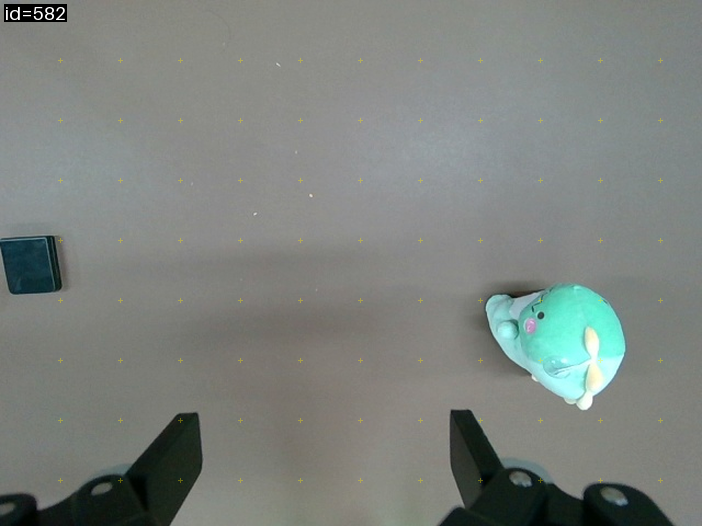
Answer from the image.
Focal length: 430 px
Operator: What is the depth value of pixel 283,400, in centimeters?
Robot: Roughly 64.1 cm from the viewpoint.
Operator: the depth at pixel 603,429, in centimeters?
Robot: It's 61.6 cm away.
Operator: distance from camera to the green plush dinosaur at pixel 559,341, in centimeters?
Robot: Its depth is about 42.9 cm.
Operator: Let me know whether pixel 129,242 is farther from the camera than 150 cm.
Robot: No.
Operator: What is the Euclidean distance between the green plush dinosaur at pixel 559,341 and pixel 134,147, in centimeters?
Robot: Roughly 59.5 cm.
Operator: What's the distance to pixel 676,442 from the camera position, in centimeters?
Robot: The camera is 61.2 cm from pixel 676,442.
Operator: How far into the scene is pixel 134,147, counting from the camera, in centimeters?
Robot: Looks like 59.2 cm.
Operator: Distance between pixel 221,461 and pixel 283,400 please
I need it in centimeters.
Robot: Close to 15.0 cm.
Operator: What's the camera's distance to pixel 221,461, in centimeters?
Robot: About 66.5 cm from the camera.
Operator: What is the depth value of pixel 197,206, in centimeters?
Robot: Around 60.1 cm.
